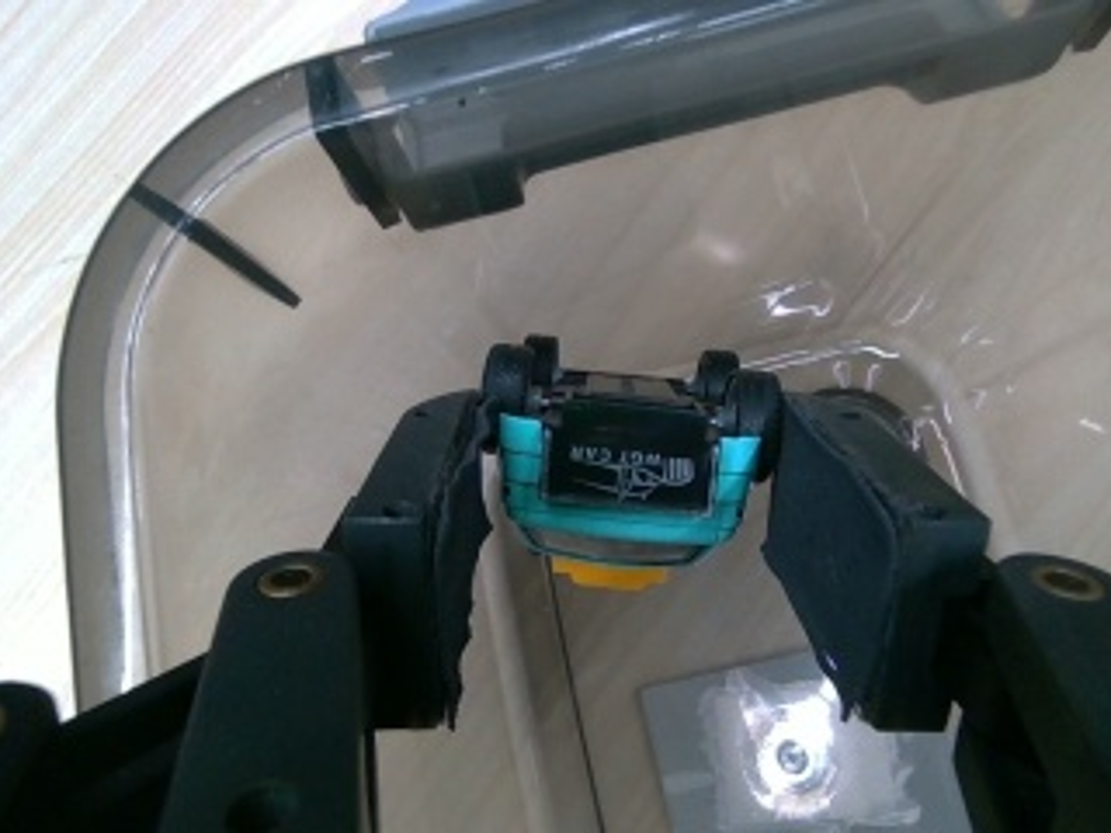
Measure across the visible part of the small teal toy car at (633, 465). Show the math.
True span ≈ 3.8 cm
Endpoints: (502, 455), (765, 476)
Span in the image = sqrt((765 - 502)^2 + (476 - 455)^2) = 264 px
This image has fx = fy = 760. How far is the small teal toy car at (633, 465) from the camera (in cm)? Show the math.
Distance = focal length * true span / span in the image = 760 * 3.8 / 264 = 10.9 cm
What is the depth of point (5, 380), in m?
0.229
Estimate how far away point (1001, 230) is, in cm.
20.4
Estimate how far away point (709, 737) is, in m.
0.188
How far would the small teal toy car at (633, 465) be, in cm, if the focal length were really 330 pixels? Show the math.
Distance = focal length * true span / span in the image = 330 * 3.8 / 264 = 4.8 cm
